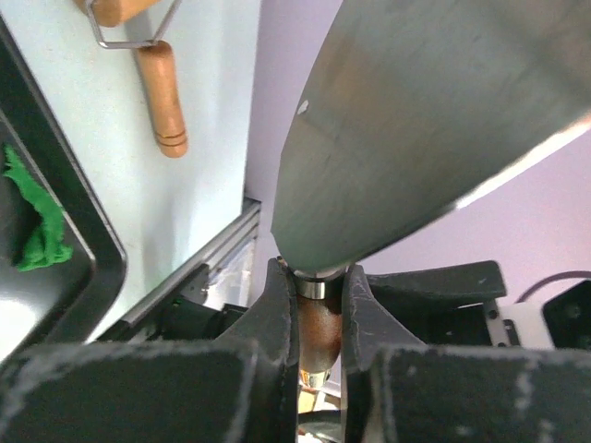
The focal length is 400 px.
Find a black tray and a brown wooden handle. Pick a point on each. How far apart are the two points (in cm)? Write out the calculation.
Black tray: pixel (42, 305), depth ≈ 31.5 cm
Brown wooden handle: pixel (154, 55), depth ≈ 32.8 cm
Offset in the image plane ≈ 22.2 cm
Depth offset = 32.8 − 31.5 = 1.3 cm
Straight-line distance = √(offset in the image plane² + depth offset²) = √(22.2² + 1.3²) = 22.2 cm
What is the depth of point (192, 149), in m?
0.48
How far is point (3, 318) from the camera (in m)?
0.28
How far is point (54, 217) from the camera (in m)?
0.29
